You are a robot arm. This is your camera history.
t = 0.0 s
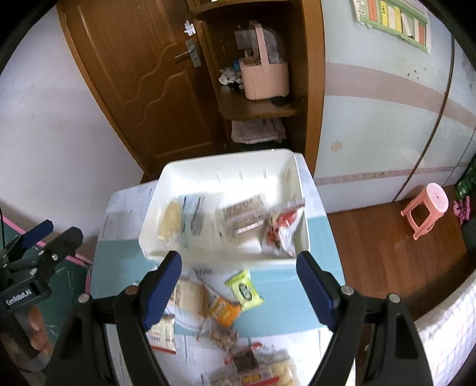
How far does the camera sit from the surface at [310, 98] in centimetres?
That's 44.2 cm.
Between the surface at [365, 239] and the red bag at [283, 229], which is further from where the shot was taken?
The surface at [365, 239] is more distant.
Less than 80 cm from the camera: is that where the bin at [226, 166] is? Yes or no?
Yes.
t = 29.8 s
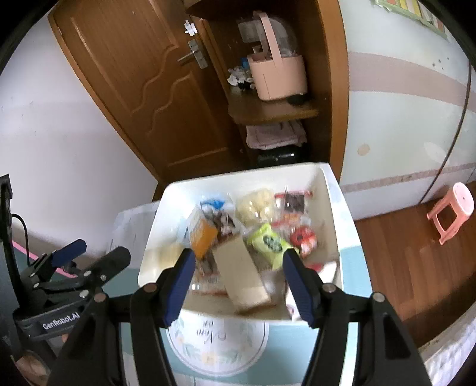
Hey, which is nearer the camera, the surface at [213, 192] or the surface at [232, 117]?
The surface at [213, 192] is the nearer one.
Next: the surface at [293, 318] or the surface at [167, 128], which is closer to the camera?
The nearer one is the surface at [293, 318].
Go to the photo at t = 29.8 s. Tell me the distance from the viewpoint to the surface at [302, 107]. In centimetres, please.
47.7 cm from the camera.
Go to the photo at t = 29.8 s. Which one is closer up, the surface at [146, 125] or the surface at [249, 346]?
Going with the surface at [249, 346].
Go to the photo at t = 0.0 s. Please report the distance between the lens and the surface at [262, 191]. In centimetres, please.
About 43.4 cm.
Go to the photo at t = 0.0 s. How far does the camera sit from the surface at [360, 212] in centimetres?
About 102.3 cm.
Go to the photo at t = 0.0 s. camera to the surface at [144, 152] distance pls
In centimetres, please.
Roughly 136.3 cm.
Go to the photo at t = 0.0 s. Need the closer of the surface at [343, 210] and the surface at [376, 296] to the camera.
Closer: the surface at [376, 296]
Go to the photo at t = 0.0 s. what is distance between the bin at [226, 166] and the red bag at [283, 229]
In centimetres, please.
I'd say 21.8 cm.
